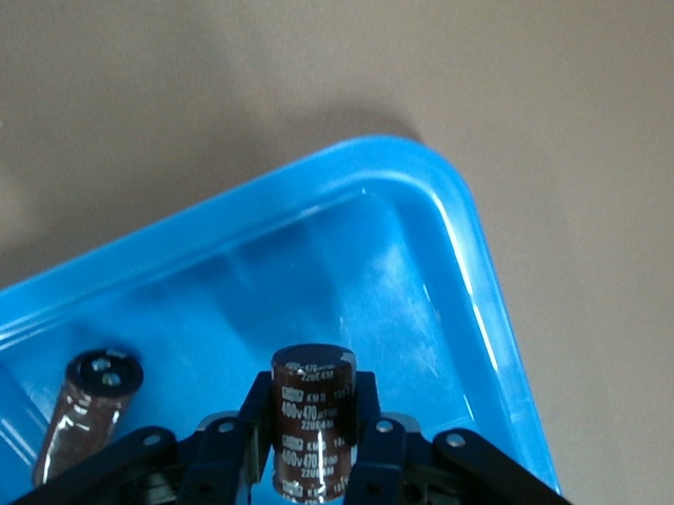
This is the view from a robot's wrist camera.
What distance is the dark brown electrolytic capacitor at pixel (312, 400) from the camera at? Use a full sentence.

The distance from the camera to the dark brown electrolytic capacitor at pixel (312, 400) is 13 cm.

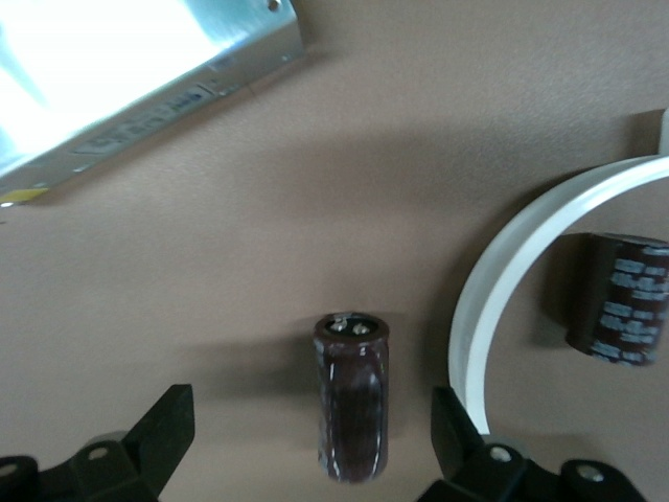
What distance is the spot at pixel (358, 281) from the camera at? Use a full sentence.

The distance from the camera to the spot at pixel (358, 281) is 17 cm.

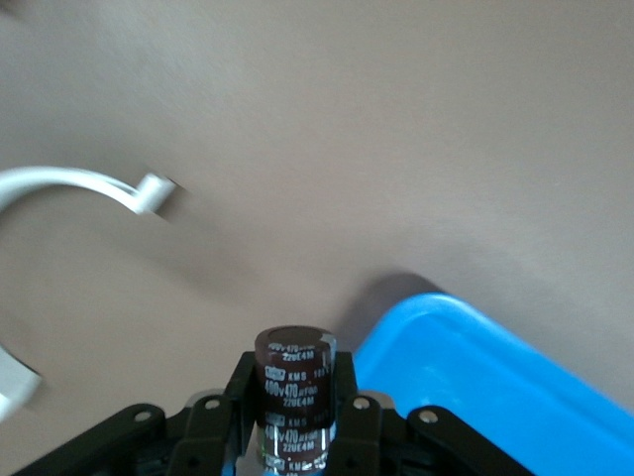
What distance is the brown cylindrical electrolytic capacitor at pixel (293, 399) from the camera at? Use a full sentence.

The distance from the camera to the brown cylindrical electrolytic capacitor at pixel (293, 399) is 13 cm.

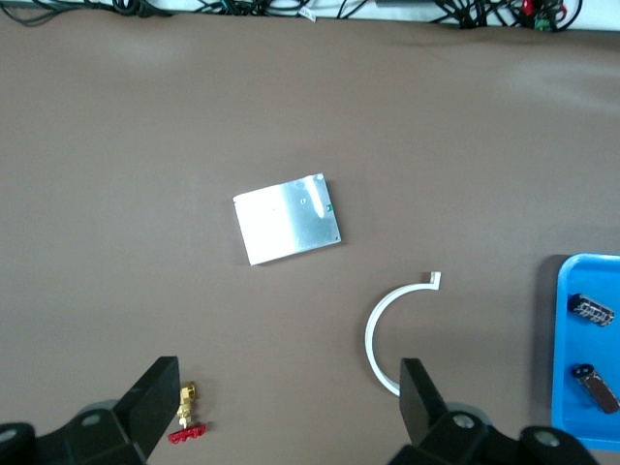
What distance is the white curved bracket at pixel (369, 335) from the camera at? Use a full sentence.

The distance from the camera to the white curved bracket at pixel (369, 335) is 52 cm.

